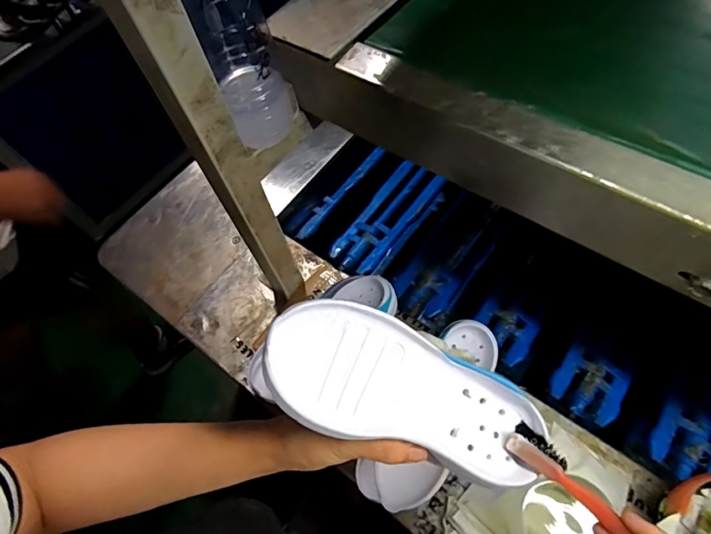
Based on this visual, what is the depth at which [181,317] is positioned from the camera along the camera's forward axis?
713 millimetres

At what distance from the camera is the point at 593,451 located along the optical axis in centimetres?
57.0

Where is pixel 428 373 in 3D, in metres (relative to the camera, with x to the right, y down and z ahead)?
(0.055, 0.080, 0.328)

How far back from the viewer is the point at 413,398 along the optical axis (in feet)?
1.049

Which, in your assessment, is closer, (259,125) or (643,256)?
(643,256)

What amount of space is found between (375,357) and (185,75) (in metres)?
0.268

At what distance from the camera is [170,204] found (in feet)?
2.687

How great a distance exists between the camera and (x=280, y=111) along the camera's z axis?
430 millimetres

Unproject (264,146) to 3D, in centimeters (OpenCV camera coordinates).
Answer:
(-9.5, -12.7, 46.1)

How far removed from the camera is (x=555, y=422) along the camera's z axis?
0.587 m

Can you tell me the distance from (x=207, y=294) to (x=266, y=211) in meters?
0.271

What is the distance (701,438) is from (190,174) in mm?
920

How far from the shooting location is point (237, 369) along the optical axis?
664 mm

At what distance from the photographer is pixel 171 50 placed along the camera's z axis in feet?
1.089

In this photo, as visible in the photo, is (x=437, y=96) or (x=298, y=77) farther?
(x=298, y=77)

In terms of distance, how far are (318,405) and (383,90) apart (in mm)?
267

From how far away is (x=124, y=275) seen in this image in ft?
2.569

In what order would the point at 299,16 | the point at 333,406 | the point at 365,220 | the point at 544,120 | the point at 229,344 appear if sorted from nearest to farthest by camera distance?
the point at 333,406, the point at 544,120, the point at 299,16, the point at 229,344, the point at 365,220

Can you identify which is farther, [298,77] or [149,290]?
[149,290]

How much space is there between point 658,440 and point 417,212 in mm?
502

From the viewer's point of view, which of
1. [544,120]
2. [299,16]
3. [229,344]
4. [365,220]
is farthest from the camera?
[365,220]

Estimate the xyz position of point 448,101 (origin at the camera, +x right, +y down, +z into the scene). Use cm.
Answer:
(7.7, -13.7, 36.1)
